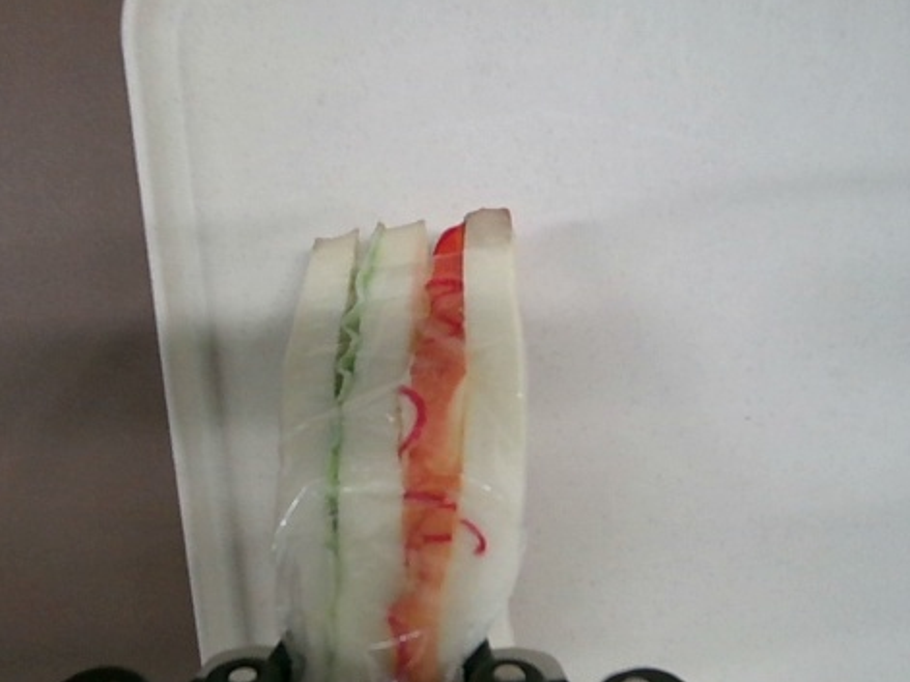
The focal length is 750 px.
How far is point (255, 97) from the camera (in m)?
0.20
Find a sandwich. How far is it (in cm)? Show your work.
Location: (400, 482)
Opposite edges: (283, 515), (523, 520)
Span in the image = sqrt((523 - 283)**2 + (520 - 515)**2) = 240 px
Actual span ~ 4.0 cm
Depth = focal length * actual span / span in the image = 750 * 4.0 / 240 = 12.5 cm
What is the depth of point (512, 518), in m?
0.12
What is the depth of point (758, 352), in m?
0.21
